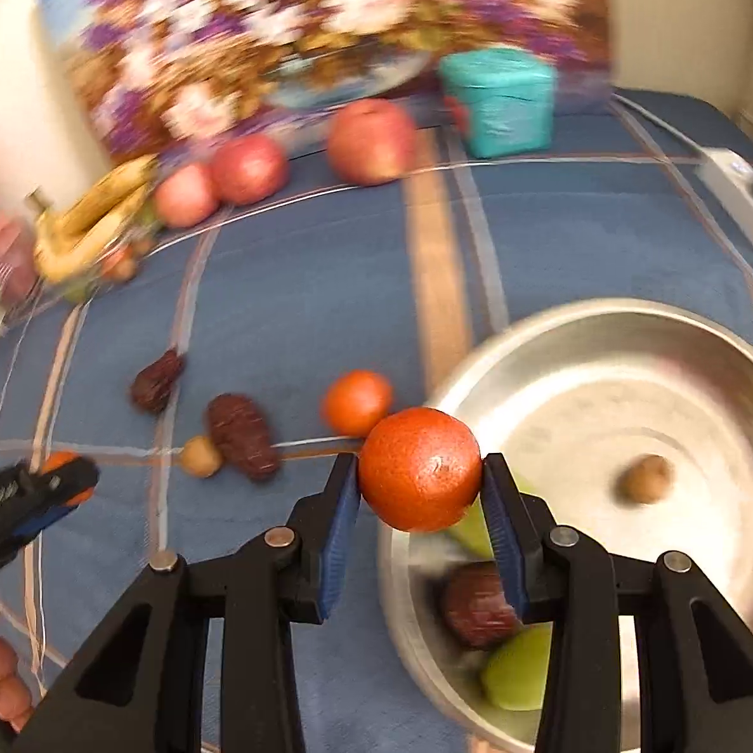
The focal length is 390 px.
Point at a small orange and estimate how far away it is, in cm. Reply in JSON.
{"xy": [419, 462], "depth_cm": 10.5}
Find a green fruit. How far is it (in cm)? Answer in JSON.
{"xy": [514, 677], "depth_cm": 11.4}
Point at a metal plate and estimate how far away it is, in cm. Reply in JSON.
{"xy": [589, 387], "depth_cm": 19.6}
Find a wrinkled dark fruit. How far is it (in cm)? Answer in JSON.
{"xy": [236, 425], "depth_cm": 19.7}
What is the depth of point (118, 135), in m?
0.293
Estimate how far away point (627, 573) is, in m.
0.068
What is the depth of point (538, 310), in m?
0.220
